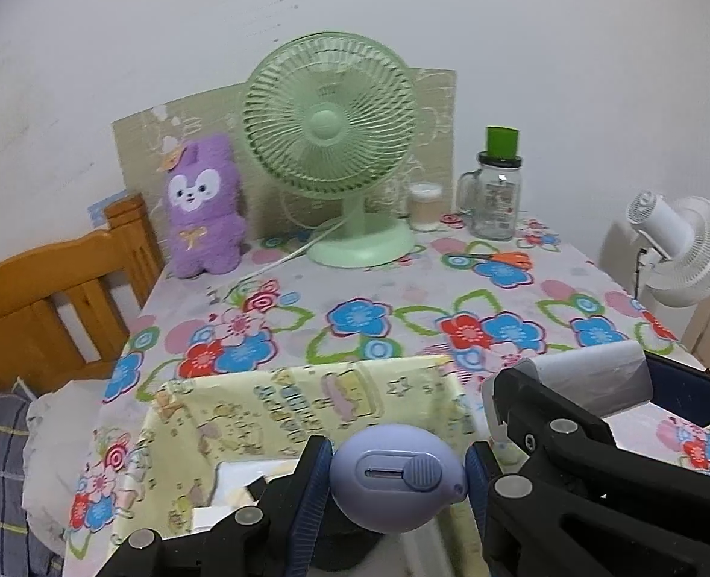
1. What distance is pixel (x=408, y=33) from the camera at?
Approximately 0.517 m.
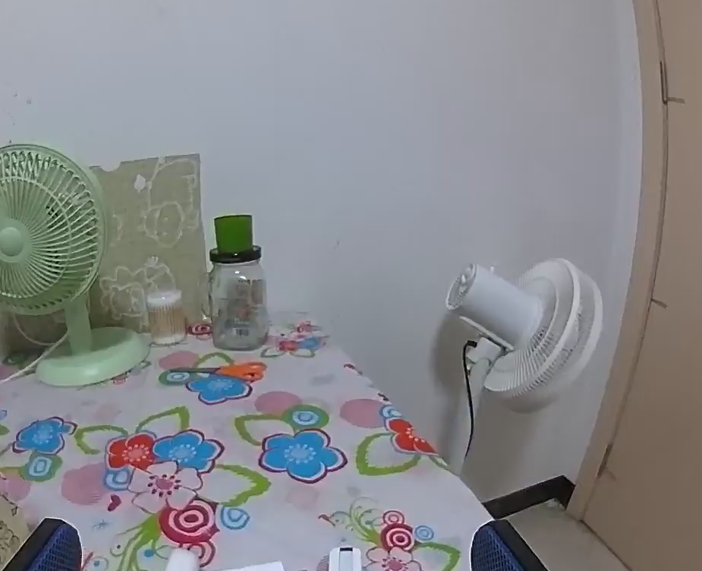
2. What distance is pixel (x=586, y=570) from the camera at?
Approximately 1.043 m.
